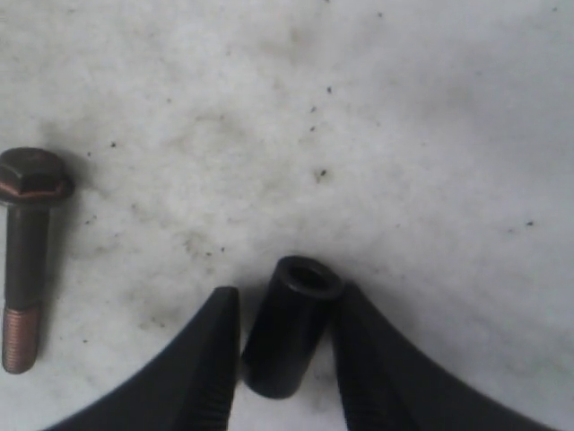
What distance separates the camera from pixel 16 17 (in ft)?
0.355

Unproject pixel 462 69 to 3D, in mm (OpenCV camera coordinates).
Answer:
(38, -27, 96)

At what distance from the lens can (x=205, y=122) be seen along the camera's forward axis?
0.109 metres

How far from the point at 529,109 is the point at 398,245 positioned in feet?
0.139

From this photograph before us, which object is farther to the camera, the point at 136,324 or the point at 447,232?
the point at 136,324

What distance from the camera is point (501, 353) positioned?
4.55 inches

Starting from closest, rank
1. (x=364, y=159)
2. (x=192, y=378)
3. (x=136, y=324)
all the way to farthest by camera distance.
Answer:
1. (x=192, y=378)
2. (x=364, y=159)
3. (x=136, y=324)

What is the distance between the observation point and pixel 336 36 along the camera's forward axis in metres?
0.098

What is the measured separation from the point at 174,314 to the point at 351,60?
0.280 ft

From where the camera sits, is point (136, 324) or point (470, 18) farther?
point (136, 324)

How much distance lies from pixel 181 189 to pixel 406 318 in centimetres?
6.8

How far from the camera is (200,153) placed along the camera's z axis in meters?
0.112

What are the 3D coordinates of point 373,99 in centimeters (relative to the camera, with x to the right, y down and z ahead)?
(2.0, -2.2, 10.1)

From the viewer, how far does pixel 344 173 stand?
107mm

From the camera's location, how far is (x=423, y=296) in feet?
0.375

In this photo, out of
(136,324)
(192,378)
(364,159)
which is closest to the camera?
(192,378)

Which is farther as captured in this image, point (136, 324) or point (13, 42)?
point (136, 324)

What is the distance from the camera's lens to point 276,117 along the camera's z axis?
4.16 inches

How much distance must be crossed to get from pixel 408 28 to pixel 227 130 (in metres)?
0.047

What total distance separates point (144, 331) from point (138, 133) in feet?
0.196

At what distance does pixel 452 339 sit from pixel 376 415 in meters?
0.048

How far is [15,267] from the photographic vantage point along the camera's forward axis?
11.9 centimetres

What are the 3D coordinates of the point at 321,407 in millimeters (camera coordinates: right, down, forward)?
(10, 62, 130)
